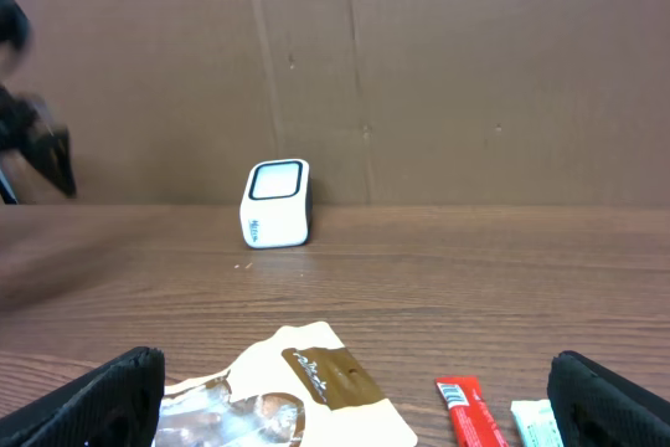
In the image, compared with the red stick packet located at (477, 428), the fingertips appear higher.
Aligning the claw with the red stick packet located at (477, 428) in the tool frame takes 7.7 cm to the right and 16.3 cm down.
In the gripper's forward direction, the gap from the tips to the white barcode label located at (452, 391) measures 15.1 cm.
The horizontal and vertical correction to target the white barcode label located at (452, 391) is 7.0 cm to the right and 17.1 cm down.
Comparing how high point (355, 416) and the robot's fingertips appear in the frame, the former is lower.
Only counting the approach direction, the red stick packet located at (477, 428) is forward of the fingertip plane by 11.2 cm.
